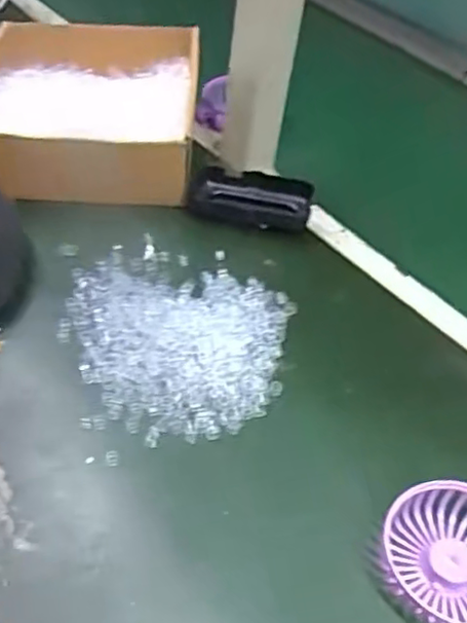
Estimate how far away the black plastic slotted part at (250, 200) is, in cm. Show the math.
Edges: (188, 189), (311, 210)
Physical size ≈ 11.6 cm
Apparent size = √((311 - 188)² + (210 - 189)²) = 125 px
Focal length ≈ 650 px
Distance from the camera = focal length × physical size / apparent size = 650 × 11.6 / 125 = 60.3 cm
